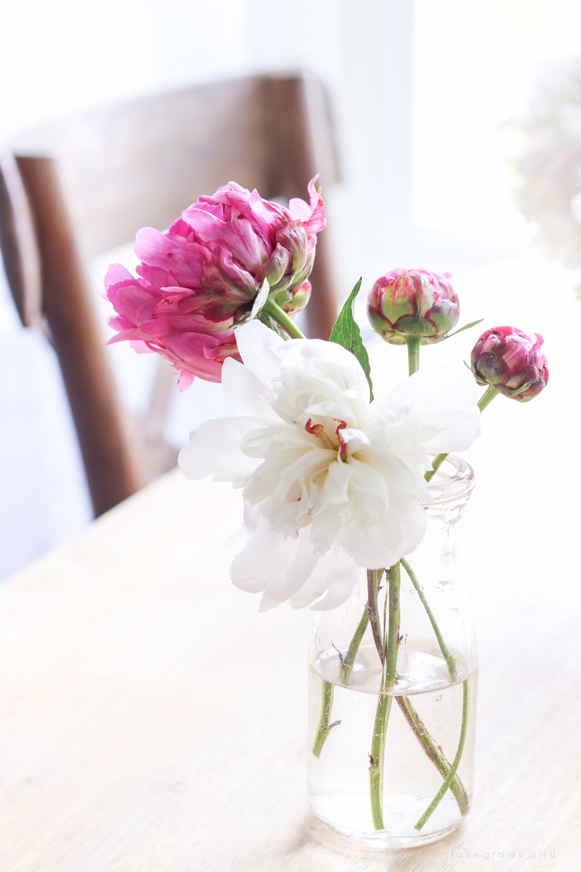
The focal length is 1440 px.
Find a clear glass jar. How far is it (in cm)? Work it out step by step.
Position in the image: (399, 693)
Edges: (374, 846), (447, 458)
Apparent size = √((447 − 374)² + (846 − 458)²) = 395 px
Physical size ≈ 16.1 cm
Distance from the camera = focal length × physical size ÷ apparent size = 1440 × 16.1 ÷ 395 = 58.7 cm
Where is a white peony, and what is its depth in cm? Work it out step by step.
Position in the image: (326, 462)
Edges: (240, 585), (422, 370)
Apparent size = √((422 − 240)² + (585 − 370)²) = 282 px
Physical size ≈ 9.8 cm
Distance from the camera = focal length × physical size ÷ apparent size = 1440 × 9.8 ÷ 282 = 50.0 cm
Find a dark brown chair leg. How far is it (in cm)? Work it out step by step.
Position in the image: (80, 343)
Edges: (35, 157), (116, 502)
Apparent size = √((116 − 35)² + (502 − 157)²) = 354 px
Physical size ≈ 25.5 cm
Distance from the camera = focal length × physical size ÷ apparent size = 1440 × 25.5 ÷ 354 = 103.7 cm
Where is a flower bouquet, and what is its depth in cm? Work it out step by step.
Position in the image: (340, 488)
Edges: (236, 185), (445, 834)
Apparent size = √((445 − 236)² + (834 − 185)²) = 682 px
Physical size ≈ 24.8 cm
Distance from the camera = focal length × physical size ÷ apparent size = 1440 × 24.8 ÷ 682 = 52.4 cm
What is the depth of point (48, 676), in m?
0.75
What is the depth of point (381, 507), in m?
0.48
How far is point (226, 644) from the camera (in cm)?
77.4
